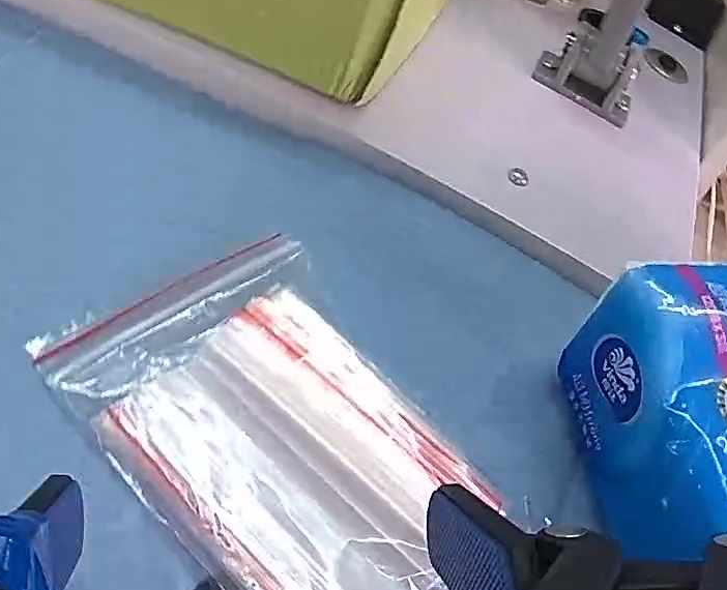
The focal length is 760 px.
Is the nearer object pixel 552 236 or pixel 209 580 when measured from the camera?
pixel 209 580

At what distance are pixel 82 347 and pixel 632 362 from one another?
147 mm

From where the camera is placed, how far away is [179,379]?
0.20 m

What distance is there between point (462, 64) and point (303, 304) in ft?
0.47

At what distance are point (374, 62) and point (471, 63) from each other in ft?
0.25

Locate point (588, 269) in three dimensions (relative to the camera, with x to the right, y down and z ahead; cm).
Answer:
(7.9, -0.9, 26.0)

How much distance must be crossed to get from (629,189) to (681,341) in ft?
0.40

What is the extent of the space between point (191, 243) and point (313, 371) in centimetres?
5.5

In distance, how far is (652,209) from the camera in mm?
292

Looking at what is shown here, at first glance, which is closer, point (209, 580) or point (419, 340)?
point (209, 580)

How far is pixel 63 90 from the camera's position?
254 mm

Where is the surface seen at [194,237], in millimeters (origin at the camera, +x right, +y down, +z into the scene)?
(-51, -18, 231)

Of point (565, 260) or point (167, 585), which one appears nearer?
point (167, 585)

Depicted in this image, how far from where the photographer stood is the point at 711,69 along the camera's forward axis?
38.5cm

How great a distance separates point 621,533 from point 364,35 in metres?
0.17

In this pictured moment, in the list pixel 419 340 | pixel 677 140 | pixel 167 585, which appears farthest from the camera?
pixel 677 140

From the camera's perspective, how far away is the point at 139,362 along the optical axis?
0.20m

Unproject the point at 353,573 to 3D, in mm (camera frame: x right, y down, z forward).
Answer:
(-1, 69, 184)

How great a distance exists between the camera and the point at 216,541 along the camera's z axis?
0.18 meters

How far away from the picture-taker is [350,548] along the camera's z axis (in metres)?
0.19

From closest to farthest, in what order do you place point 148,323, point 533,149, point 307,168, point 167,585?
point 167,585 < point 148,323 < point 307,168 < point 533,149

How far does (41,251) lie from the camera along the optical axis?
0.696ft

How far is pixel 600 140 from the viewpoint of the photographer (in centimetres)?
30.9
